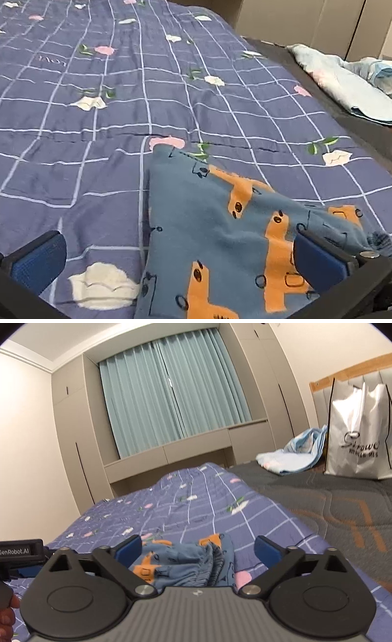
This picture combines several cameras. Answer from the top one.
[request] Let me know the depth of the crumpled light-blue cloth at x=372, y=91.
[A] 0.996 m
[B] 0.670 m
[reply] A
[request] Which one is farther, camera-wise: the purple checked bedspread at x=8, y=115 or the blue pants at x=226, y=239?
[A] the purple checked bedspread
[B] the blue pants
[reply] A
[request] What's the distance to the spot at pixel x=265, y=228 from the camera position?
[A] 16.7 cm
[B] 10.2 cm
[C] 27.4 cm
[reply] C
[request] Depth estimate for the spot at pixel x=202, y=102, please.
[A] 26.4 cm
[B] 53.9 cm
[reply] B
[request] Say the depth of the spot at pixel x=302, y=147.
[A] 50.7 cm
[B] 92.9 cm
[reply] A
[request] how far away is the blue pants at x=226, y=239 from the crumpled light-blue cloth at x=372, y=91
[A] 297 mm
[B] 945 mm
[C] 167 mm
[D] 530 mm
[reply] B
